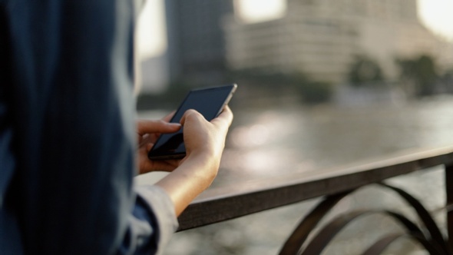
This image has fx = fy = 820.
The distance between the lens and the smartphone is 112.3 cm.
The depth of the spot at pixel x=2, y=57 is 76.4 cm.
The camera is separated from the spot at pixel x=79, y=84 by 75.2 cm.
